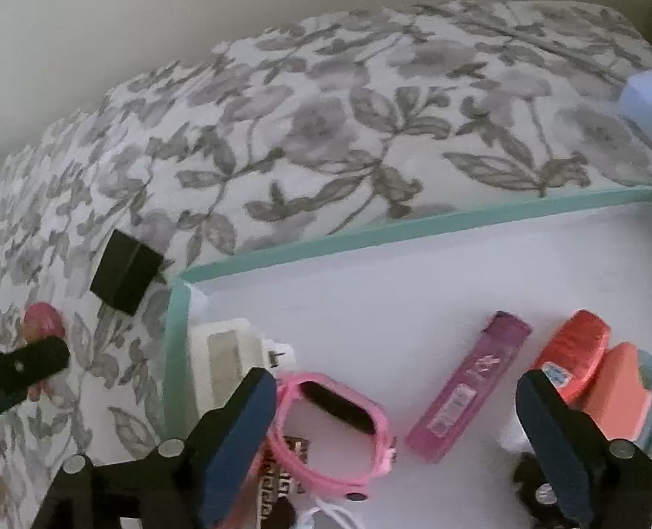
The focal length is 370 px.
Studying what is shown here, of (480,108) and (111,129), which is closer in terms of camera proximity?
(480,108)

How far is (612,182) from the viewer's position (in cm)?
18.0

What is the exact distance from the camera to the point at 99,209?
30.9cm

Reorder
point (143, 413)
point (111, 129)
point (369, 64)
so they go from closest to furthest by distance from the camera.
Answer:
1. point (143, 413)
2. point (369, 64)
3. point (111, 129)

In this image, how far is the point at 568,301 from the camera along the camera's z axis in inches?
6.21

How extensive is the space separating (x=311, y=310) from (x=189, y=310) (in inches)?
2.85

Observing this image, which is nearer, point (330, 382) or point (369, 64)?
point (330, 382)

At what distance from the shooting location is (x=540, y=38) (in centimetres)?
25.3

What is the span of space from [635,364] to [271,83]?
1.102 feet

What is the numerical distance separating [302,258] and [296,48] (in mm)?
251

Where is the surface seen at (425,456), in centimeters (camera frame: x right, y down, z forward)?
(4.1, 8.4, 14.3)

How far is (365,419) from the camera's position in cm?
15.2

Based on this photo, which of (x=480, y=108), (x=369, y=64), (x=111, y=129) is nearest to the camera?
(x=480, y=108)

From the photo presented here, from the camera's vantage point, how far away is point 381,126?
24.4 centimetres

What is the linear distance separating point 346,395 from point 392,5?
1.251 feet

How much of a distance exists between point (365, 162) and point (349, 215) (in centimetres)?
4.1

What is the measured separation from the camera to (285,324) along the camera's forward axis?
0.20 m

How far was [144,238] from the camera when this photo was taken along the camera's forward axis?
0.877 ft

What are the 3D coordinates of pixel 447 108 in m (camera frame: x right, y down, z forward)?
(0.081, -0.110, 0.233)

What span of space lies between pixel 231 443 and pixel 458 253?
0.15 metres

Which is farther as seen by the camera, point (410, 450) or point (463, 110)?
point (463, 110)

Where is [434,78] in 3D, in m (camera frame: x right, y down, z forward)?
(0.079, -0.145, 0.255)

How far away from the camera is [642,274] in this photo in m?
0.15
